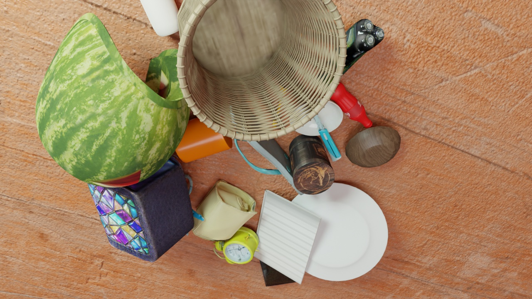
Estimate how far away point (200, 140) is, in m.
0.720
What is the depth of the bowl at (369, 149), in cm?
79.5
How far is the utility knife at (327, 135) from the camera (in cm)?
76.6
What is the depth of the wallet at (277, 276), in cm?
100.9
